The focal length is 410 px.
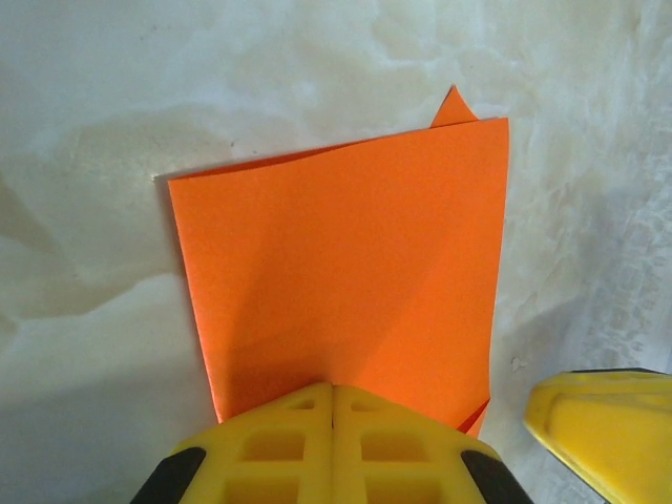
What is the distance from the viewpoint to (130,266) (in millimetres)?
60

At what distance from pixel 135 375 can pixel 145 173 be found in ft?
0.10

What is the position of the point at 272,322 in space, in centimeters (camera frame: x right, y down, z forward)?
(-1.1, 1.3, 7.8)

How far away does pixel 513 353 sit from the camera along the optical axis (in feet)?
0.54

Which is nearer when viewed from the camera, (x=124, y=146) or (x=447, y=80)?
(x=124, y=146)

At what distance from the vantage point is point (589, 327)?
228 mm

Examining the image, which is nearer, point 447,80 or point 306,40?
point 306,40

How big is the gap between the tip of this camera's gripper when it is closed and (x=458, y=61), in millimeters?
88

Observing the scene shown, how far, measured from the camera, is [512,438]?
0.18m

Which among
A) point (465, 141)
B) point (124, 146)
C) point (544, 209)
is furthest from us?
point (544, 209)

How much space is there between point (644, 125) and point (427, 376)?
0.20 metres

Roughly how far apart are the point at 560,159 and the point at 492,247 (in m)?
0.06

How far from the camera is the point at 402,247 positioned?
98 mm

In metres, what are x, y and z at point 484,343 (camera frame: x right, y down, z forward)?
(0.053, 0.030, 0.140)

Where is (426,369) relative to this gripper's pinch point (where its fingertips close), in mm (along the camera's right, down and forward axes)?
(27, -2, 24)

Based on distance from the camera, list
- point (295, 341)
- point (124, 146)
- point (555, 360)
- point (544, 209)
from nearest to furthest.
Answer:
point (124, 146), point (295, 341), point (544, 209), point (555, 360)

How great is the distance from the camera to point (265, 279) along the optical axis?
7.4 cm

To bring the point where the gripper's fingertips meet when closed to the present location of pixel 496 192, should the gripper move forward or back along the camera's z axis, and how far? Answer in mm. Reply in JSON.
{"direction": "forward", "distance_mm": 28}

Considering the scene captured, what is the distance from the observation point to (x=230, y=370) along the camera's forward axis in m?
0.07

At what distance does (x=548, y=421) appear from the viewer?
140mm

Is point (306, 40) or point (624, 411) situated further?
point (624, 411)

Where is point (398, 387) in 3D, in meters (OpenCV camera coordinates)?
(0.019, 0.035, 0.110)

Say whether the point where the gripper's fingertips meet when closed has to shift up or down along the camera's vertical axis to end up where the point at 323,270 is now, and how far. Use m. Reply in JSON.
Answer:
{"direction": "up", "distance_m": 0.031}

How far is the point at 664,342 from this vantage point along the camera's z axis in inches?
16.75

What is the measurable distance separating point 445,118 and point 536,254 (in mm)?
82

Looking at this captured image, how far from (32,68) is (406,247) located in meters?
0.08

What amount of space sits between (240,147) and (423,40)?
5.2 cm
